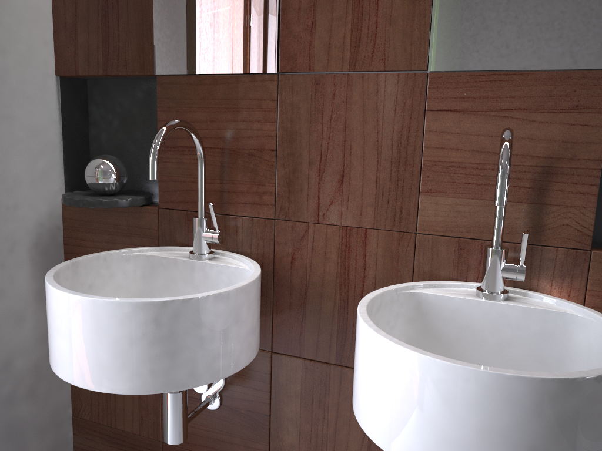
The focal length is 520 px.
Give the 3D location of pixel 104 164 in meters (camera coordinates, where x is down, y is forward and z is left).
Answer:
(-0.15, 1.27, 0.48)

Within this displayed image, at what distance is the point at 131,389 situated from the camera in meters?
0.88

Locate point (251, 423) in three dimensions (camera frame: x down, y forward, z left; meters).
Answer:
(0.48, 1.28, 0.12)

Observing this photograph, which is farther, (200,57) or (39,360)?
(39,360)

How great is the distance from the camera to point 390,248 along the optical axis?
3.56 feet

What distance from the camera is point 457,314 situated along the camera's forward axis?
97 centimetres

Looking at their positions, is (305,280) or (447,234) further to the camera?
(305,280)

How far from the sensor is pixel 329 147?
110 centimetres

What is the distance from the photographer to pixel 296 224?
1.15 m

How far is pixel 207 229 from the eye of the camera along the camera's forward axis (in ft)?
3.87

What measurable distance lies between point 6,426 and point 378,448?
3.02 ft

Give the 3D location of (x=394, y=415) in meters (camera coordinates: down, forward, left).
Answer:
(0.26, 0.72, -0.13)

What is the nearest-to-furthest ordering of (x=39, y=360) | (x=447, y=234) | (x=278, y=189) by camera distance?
1. (x=447, y=234)
2. (x=278, y=189)
3. (x=39, y=360)

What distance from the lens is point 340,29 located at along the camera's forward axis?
3.46 ft

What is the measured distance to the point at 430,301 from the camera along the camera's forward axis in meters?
0.99

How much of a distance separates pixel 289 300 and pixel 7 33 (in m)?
0.90

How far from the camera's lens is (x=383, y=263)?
1.10 m

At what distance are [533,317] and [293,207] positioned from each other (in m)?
0.53

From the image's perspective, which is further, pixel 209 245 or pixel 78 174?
pixel 78 174

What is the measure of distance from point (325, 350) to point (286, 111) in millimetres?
538

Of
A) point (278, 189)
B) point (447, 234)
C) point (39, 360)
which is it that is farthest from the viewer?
point (39, 360)

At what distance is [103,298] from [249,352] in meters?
0.30

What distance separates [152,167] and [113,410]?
803mm
